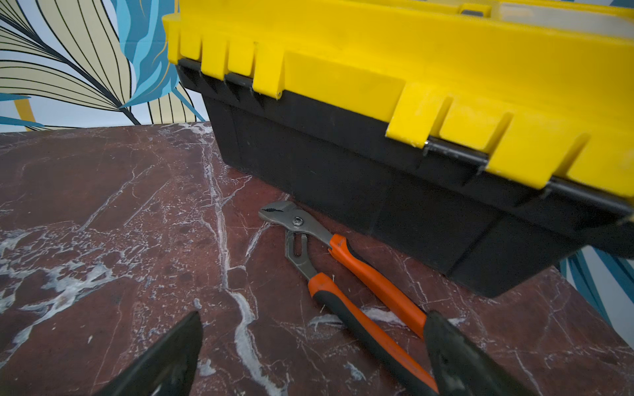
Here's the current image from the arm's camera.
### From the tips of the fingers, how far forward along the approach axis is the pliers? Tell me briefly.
About 146mm.

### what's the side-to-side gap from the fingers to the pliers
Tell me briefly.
33mm left to line up with the pliers.

